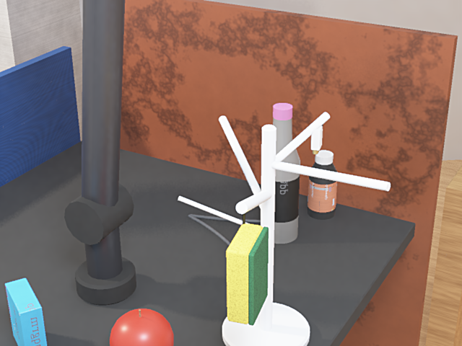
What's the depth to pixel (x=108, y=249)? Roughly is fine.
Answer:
44 inches
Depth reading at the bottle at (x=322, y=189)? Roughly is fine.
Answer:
53 inches
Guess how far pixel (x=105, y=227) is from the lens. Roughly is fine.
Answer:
43 inches
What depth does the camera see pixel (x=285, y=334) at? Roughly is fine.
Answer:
42 inches
